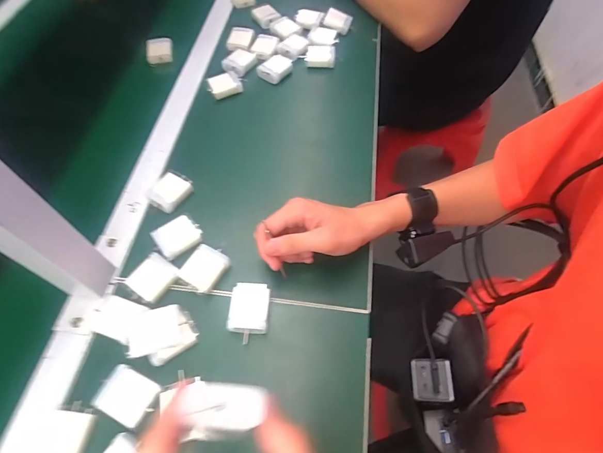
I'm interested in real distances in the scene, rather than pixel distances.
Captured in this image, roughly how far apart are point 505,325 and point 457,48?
0.580 meters

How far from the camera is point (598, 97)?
1.058 feet

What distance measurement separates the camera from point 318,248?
355 mm

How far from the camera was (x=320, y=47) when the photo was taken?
60.8cm

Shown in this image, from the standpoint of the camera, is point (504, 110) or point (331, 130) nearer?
point (331, 130)

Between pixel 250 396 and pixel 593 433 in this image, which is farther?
pixel 593 433

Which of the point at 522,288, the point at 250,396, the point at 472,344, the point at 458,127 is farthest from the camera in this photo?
the point at 458,127

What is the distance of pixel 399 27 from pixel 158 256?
594 millimetres

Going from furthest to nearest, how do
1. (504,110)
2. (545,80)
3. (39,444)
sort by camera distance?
(504,110) → (545,80) → (39,444)

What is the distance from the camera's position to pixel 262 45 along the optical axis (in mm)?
612

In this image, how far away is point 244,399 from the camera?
7.49 inches

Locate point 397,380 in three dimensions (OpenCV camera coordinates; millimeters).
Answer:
(145, 231, 520)

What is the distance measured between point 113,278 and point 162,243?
0.069 meters

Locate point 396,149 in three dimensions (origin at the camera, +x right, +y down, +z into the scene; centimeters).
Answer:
(28.0, -22.7, 101.6)

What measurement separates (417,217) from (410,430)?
378 mm

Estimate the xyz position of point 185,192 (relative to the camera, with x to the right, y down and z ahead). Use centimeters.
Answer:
(-15.3, -4.5, 45.5)

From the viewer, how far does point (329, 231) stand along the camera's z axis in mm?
351

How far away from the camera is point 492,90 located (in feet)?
2.763

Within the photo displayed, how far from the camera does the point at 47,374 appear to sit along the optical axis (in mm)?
354

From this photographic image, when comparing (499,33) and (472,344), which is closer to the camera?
(472,344)

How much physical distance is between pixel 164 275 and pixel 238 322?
10.5 centimetres

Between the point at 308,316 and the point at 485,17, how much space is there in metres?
0.701

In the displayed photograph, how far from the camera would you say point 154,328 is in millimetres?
347
